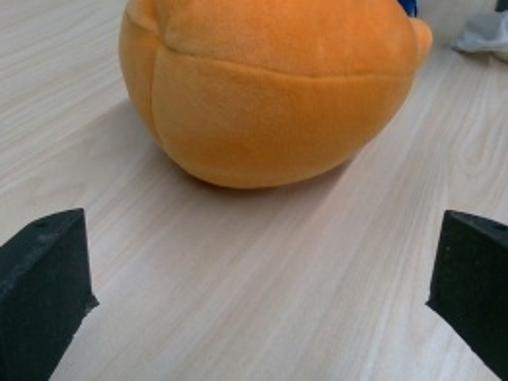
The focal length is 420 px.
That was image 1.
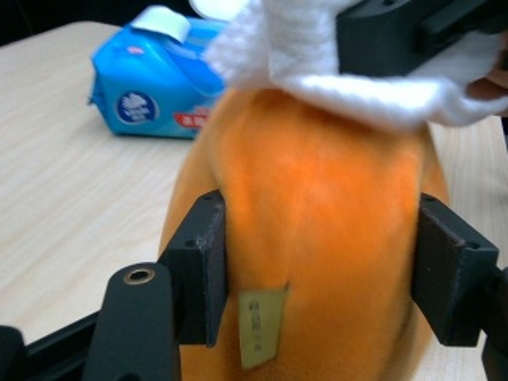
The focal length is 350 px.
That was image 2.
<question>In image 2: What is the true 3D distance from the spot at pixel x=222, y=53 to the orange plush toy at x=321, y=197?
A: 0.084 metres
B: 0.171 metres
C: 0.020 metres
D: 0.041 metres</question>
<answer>D: 0.041 metres</answer>
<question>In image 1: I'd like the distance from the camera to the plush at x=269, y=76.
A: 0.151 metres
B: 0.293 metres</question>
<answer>A: 0.151 metres</answer>
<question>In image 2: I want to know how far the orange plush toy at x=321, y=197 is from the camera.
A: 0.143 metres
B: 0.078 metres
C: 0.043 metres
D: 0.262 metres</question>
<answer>B: 0.078 metres</answer>
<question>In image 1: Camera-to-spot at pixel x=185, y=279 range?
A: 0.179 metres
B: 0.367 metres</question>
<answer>A: 0.179 metres</answer>
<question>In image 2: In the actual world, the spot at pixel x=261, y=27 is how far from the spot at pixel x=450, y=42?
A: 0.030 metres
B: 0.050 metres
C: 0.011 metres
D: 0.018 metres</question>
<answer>B: 0.050 metres</answer>
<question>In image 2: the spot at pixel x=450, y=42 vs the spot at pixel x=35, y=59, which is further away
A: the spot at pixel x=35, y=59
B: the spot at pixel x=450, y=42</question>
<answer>A: the spot at pixel x=35, y=59</answer>
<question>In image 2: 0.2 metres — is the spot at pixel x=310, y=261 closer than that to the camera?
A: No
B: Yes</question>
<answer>B: Yes</answer>
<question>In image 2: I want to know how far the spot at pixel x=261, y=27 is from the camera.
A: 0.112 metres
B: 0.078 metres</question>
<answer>B: 0.078 metres</answer>
